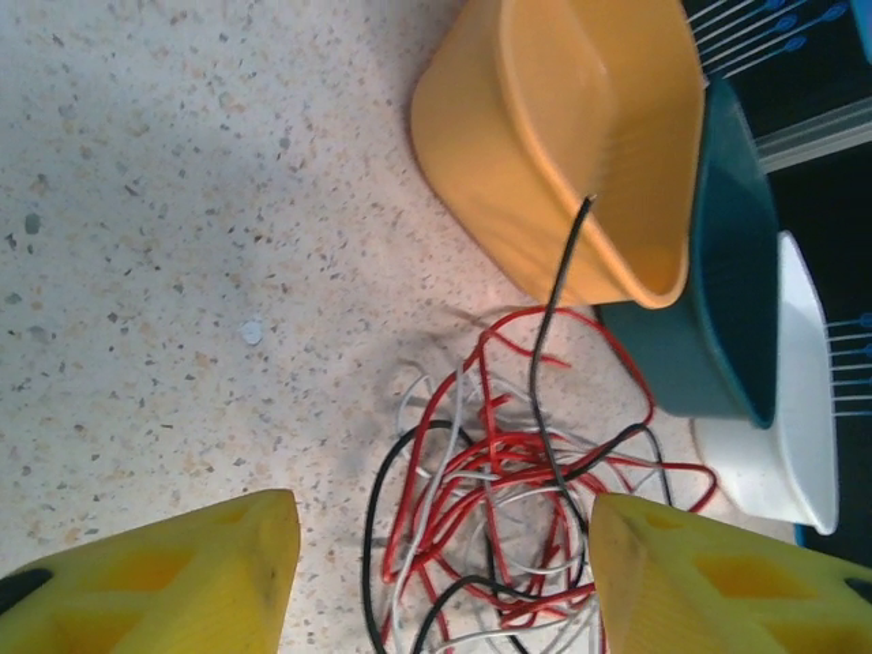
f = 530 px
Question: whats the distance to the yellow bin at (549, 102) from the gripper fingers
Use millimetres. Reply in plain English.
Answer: The straight-line distance between the gripper tips and the yellow bin at (549, 102) is 300 mm.

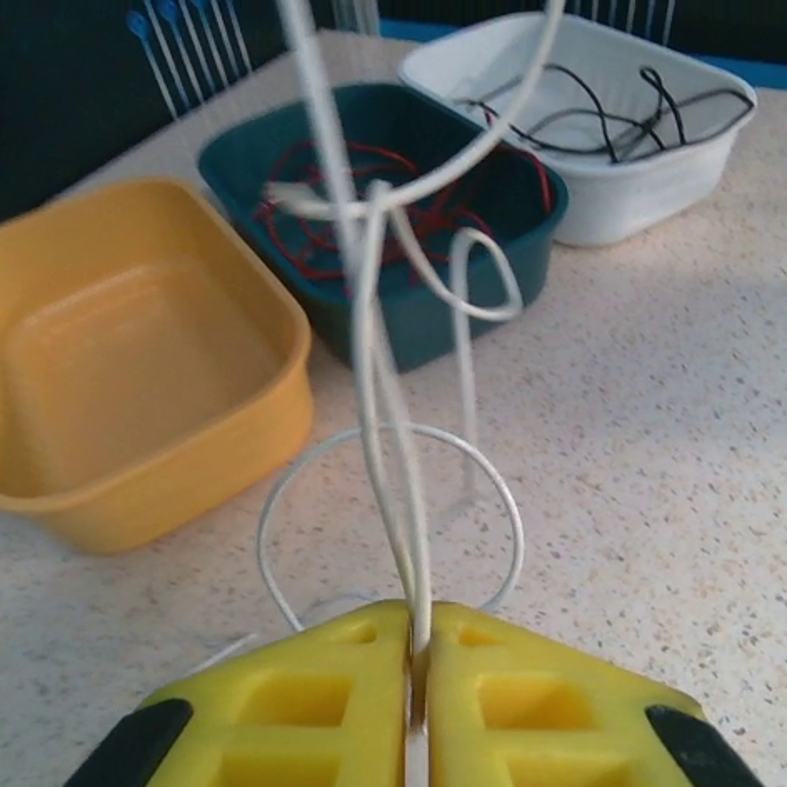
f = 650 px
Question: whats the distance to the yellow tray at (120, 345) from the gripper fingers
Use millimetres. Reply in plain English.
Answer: The straight-line distance between the gripper tips and the yellow tray at (120, 345) is 370 mm.

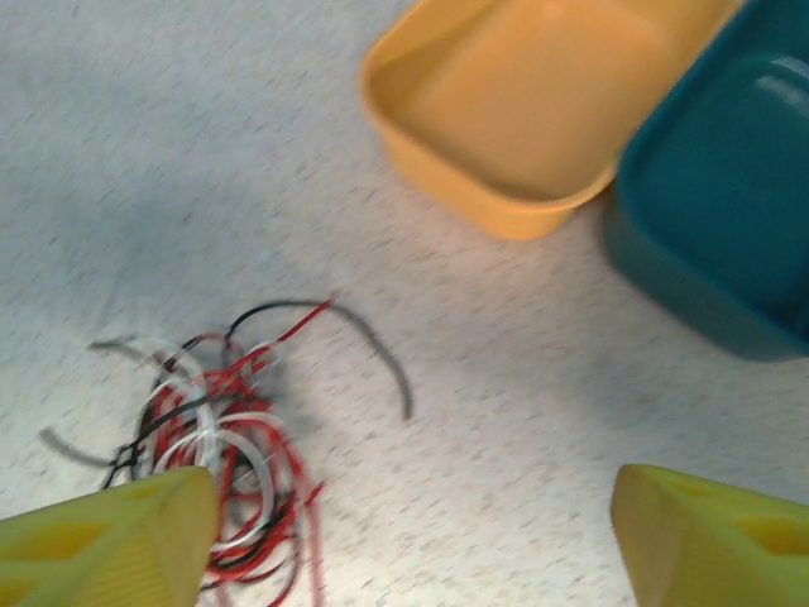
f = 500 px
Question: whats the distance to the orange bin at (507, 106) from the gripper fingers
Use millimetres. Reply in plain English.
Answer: The straight-line distance between the gripper tips and the orange bin at (507, 106) is 327 mm.

